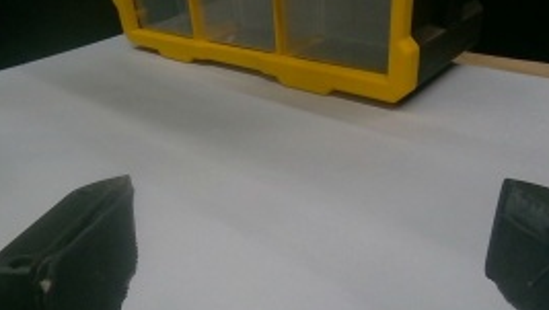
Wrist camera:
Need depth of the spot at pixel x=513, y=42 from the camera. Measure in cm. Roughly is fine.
Roughly 140 centimeters.
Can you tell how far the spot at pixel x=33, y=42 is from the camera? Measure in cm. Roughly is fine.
Roughly 60 centimeters.
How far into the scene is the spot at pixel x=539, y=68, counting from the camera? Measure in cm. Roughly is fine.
Roughly 41 centimeters.
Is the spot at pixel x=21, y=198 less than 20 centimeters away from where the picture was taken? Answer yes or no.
No.
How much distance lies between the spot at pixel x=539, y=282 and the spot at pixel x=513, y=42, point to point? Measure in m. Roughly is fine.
Roughly 1.54 meters.
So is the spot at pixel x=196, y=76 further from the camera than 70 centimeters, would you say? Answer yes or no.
No.
